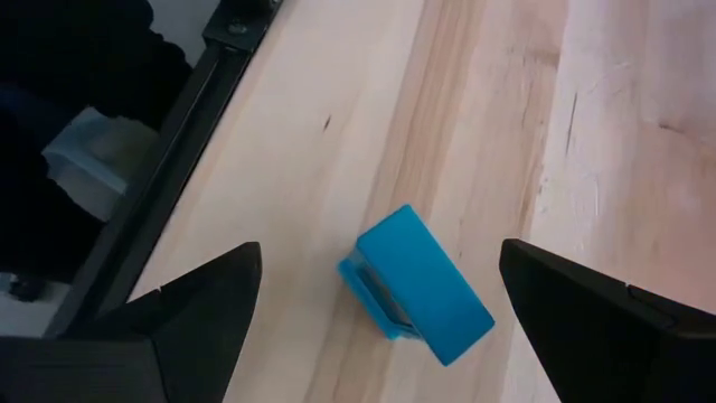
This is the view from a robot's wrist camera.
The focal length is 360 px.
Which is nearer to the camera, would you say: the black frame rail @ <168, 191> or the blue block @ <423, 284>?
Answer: The blue block
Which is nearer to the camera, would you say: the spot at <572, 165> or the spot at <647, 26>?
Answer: The spot at <572, 165>
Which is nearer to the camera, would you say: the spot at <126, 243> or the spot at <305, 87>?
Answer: The spot at <126, 243>
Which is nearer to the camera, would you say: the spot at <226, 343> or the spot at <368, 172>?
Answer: The spot at <226, 343>
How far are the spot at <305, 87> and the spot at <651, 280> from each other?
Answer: About 17.4 centimeters
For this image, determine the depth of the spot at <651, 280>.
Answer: About 15.7 centimeters
